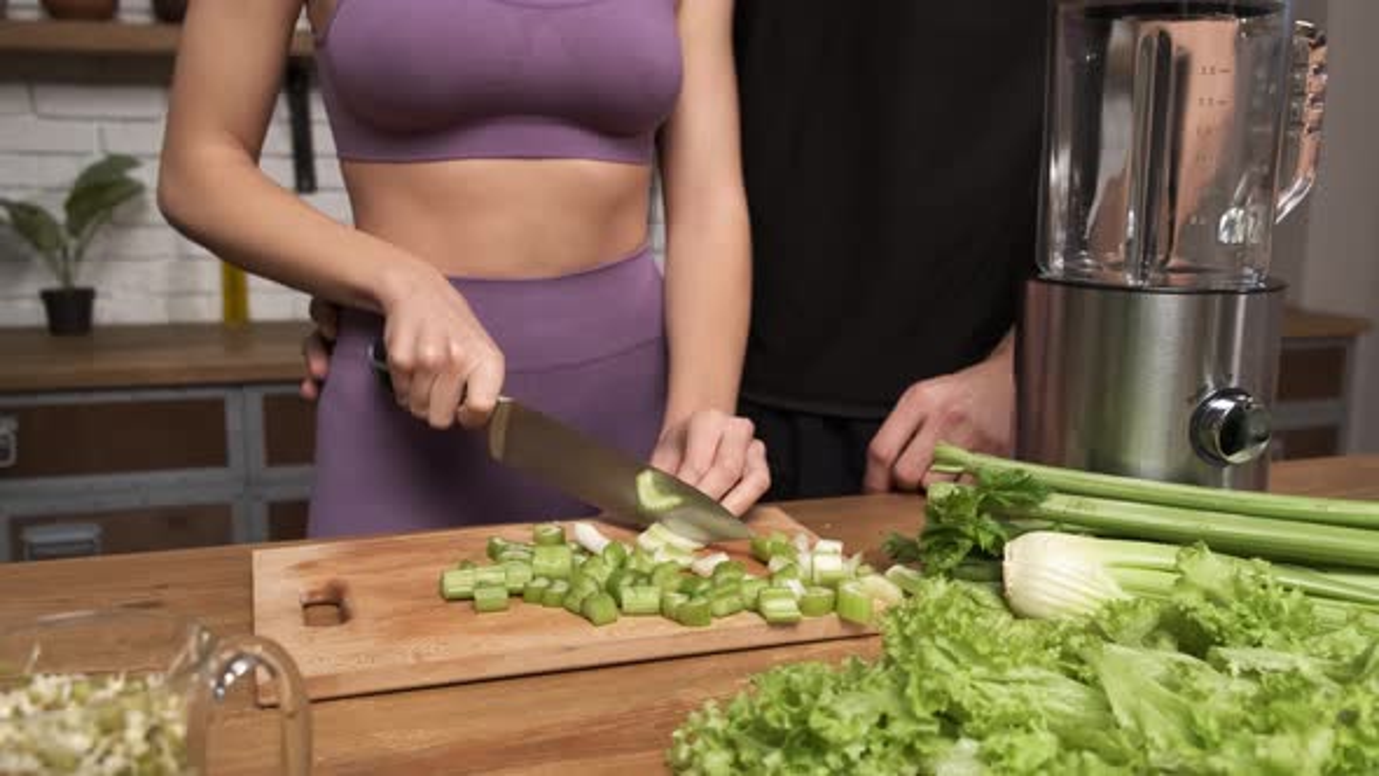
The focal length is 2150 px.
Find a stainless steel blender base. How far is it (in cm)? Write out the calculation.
Pixel: (1148, 382)
Opposite edges: (1017, 370), (1272, 391)
Apparent size = √((1272 - 1017)² + (391 - 370)²) = 256 px
Physical size ≈ 18.7 cm
Distance from the camera = focal length · physical size / apparent size = 2150 · 18.7 / 256 = 157.1 cm
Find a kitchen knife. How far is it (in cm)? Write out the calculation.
Pixel: (594, 473)
Opposite edges: (370, 361), (744, 538)
Apparent size = √((744 - 370)² + (538 - 361)²) = 414 px
Physical size ≈ 32.2 cm
Distance from the camera = focal length · physical size / apparent size = 2150 · 32.2 / 414 = 167.2 cm
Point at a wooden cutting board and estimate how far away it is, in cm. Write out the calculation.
Pixel: (449, 629)
Opposite edges: (258, 615), (870, 629)
Apparent size = √((870 - 258)² + (629 - 615)²) = 612 px
Physical size ≈ 42.3 cm
Distance from the camera = focal length · physical size / apparent size = 2150 · 42.3 / 612 = 148.6 cm
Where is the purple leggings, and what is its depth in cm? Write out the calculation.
Pixel: (548, 368)
Opposite edges: (314, 499), (660, 316)
Apparent size = √((660 - 314)² + (499 - 316)²) = 391 px
Physical size ≈ 33.7 cm
Distance from the camera = focal length · physical size / apparent size = 2150 · 33.7 / 391 = 185.3 cm
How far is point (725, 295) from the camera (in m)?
1.902
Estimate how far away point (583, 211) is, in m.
1.864
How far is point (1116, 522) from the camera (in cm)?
149.2
